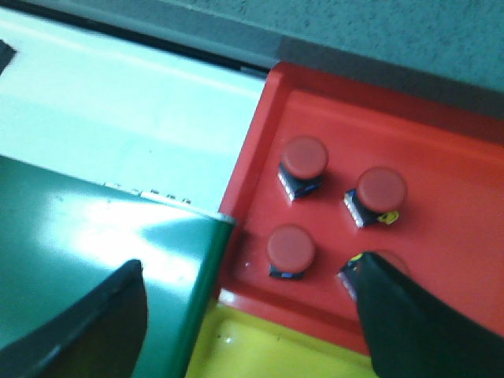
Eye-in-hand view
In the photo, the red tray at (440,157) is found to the right of the gripper.
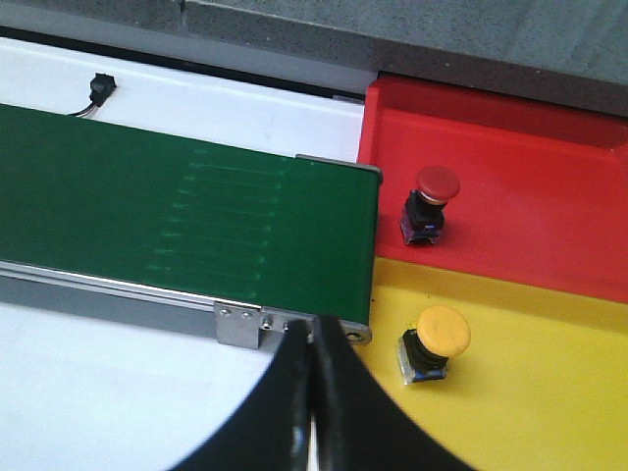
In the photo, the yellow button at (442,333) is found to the right of the gripper.
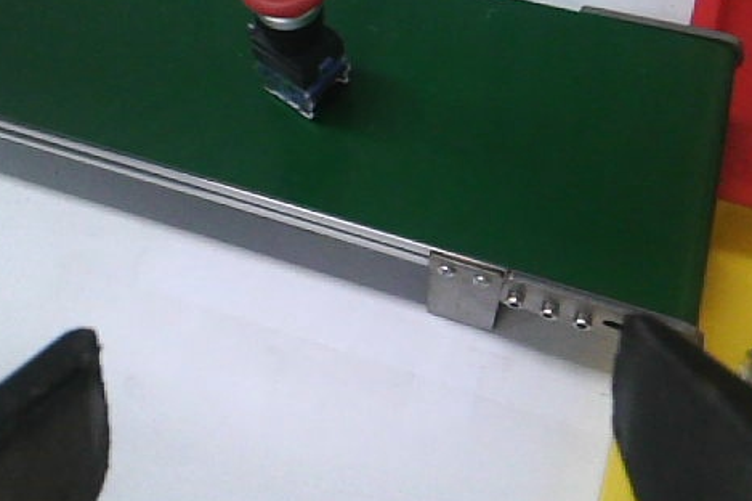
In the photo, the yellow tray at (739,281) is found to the right of the gripper.
